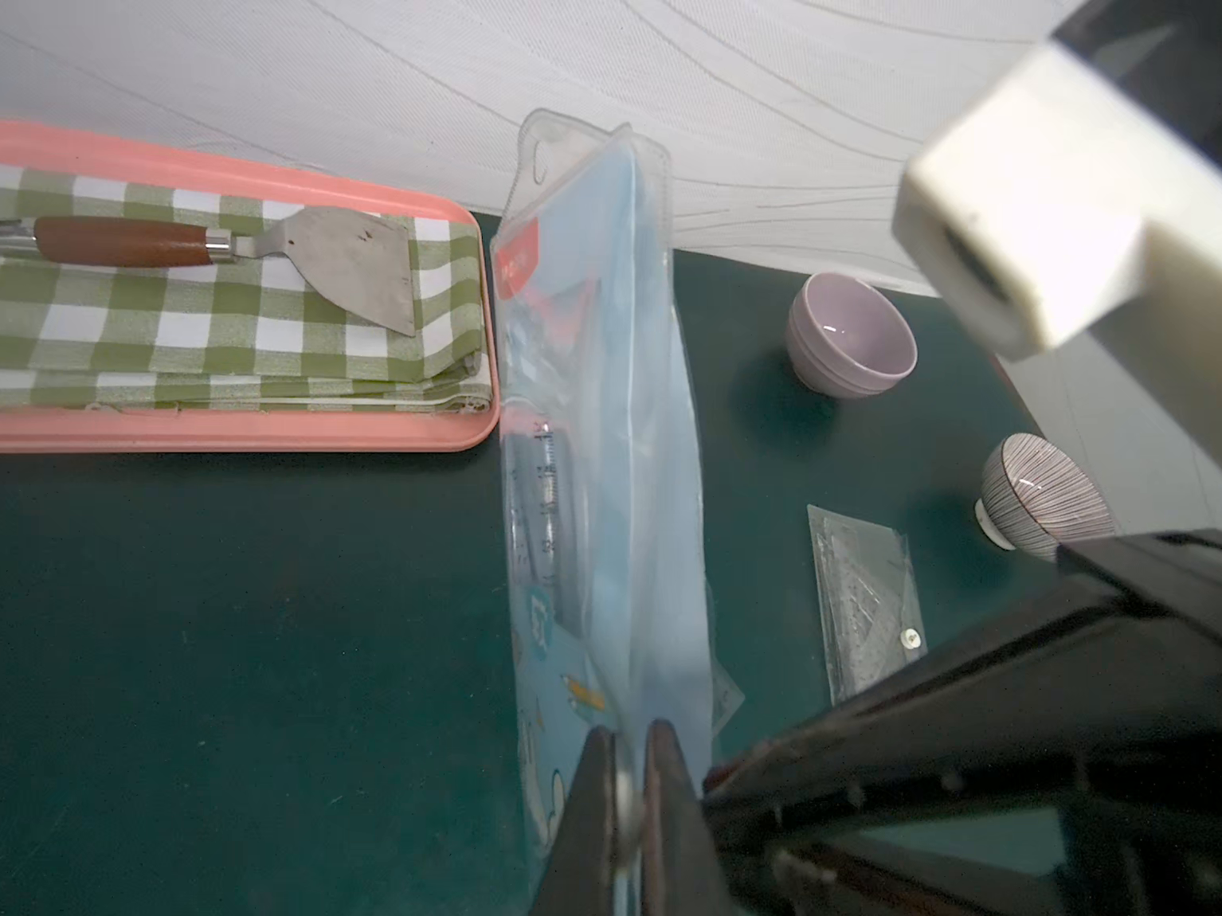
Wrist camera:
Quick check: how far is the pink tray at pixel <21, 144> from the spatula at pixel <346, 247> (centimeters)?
Around 18.8 cm.
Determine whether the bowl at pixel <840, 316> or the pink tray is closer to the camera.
The pink tray.
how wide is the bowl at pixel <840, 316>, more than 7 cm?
Yes.
